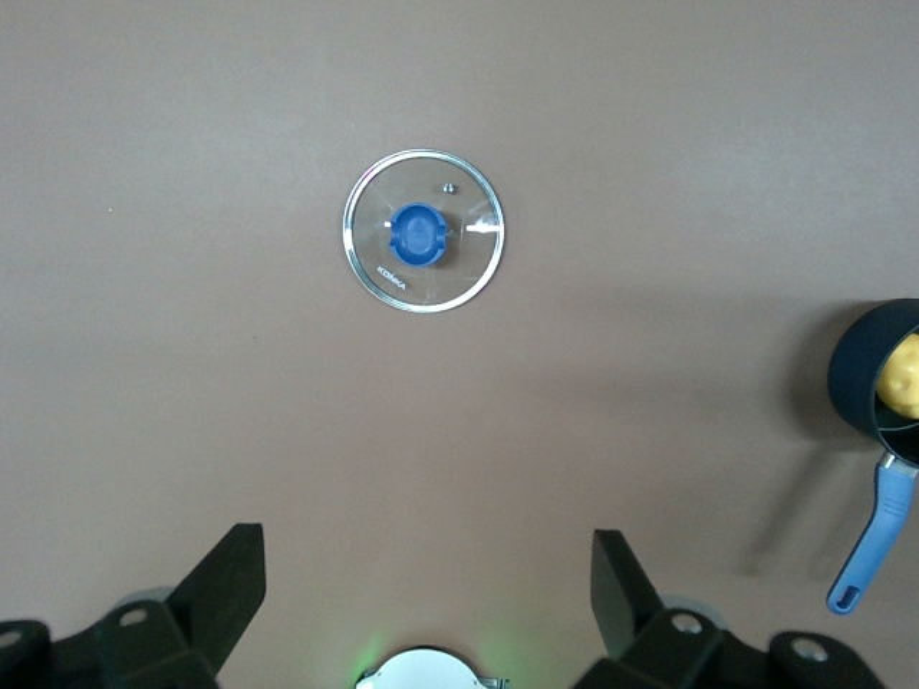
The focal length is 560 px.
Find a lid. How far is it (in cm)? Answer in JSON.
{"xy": [424, 231], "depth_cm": 54.0}
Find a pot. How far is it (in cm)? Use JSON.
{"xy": [870, 383], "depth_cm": 53.5}
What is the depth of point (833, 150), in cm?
56.5
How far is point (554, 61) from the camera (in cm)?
55.7
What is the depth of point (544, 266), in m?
0.605
